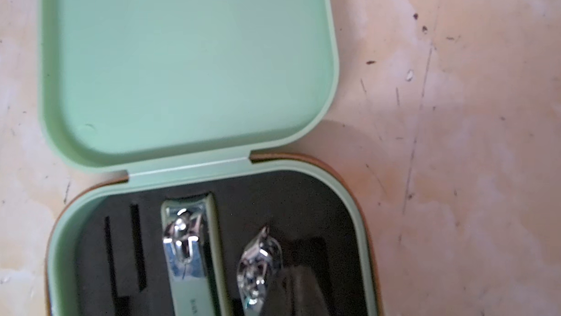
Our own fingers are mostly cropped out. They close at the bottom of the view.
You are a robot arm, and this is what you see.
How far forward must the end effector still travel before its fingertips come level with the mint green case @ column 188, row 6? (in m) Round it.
About 0.07 metres.
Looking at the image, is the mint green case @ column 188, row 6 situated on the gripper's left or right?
Left.
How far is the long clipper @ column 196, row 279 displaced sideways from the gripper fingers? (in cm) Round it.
3 centimetres to the left.
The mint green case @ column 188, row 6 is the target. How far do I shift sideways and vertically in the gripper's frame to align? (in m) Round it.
0.04 metres to the left and 0.07 metres up.
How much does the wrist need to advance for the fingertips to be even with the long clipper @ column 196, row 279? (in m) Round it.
About 0.01 metres.
